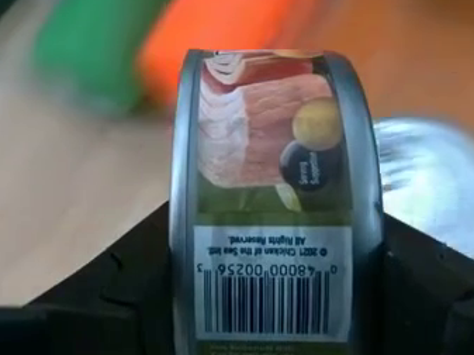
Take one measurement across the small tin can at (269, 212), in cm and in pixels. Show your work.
True size ≈ 3.5 cm
Edges: (169, 212), (381, 212)
Size in pixels = 381 − 169 = 212 px
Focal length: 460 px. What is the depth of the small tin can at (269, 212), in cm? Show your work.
Distance from the camera = focal length × true size / size in pixels = 460 × 3.5 / 212 = 7.6 cm
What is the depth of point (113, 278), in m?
0.065
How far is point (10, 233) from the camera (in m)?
0.290
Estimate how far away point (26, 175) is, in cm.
30.5
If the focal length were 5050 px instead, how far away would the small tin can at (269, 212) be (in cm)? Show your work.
Distance from the camera = focal length × true size / size in pixels = 5050 × 3.5 / 212 = 83.4 cm
